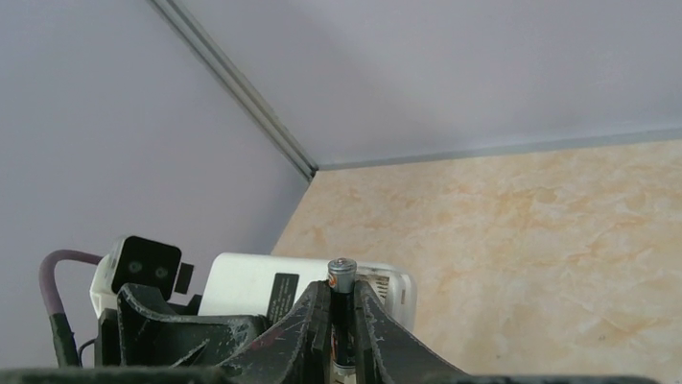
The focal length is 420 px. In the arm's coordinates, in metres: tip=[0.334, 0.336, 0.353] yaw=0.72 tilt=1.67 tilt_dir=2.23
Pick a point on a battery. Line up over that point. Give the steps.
Battery: pixel (341, 278)
Where the gripper would land: (341, 290)
Offset right in the image ≈ 0.006 m
Offset up in the image ≈ -0.004 m
Image right, in the arm's axes = (cos(yaw), sin(yaw)) = (cos(0.72), sin(0.72)) = (0.752, 0.659)
Image up, in the arm's axes = (-sin(yaw), cos(yaw)) = (-0.659, 0.752)
Move = offset right * image right + offset up * image up = 0.006 * (0.752, 0.659) + (-0.004) * (-0.659, 0.752) = (0.007, 0.001) m
New position = tip + move = (0.334, 0.336) + (0.007, 0.001) = (0.341, 0.337) m
Length of the move = sqrt(0.007^2 + 0.001^2) = 0.007 m
Lined up to begin with (within 0.02 m)? 0.007 < 0.02, so yes
